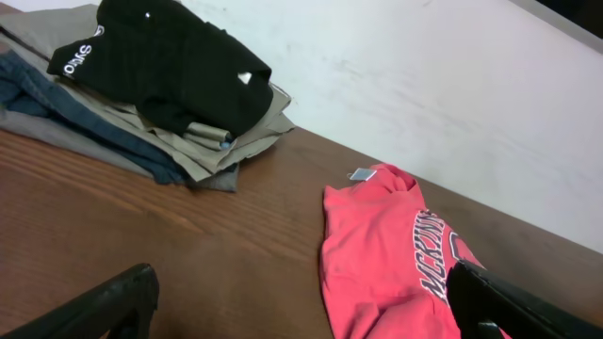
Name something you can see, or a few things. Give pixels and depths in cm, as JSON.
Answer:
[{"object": "pale wall", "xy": [452, 104], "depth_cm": 58.7}, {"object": "shirt", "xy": [377, 250], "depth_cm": 38.3}]

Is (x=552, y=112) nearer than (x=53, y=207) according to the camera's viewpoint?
No

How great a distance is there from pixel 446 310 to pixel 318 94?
16.05 inches

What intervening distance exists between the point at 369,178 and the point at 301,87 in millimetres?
220

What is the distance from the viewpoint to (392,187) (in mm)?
504

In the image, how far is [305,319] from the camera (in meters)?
0.277

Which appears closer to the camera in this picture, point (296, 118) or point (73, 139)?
point (73, 139)

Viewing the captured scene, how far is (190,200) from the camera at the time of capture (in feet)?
1.106

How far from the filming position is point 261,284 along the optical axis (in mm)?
287

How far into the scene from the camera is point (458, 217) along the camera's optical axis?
1.936ft

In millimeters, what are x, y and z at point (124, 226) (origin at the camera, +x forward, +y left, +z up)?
(276, 162, -51)

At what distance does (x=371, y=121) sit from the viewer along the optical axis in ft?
1.997

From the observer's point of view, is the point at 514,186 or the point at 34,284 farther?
the point at 514,186

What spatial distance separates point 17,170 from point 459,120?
66.3 cm

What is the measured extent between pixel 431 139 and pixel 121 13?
0.559m

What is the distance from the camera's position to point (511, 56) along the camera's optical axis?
1.780 feet

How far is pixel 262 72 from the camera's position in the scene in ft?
1.409

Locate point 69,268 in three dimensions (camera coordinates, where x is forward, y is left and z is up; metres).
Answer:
(0.228, 0.177, -0.074)
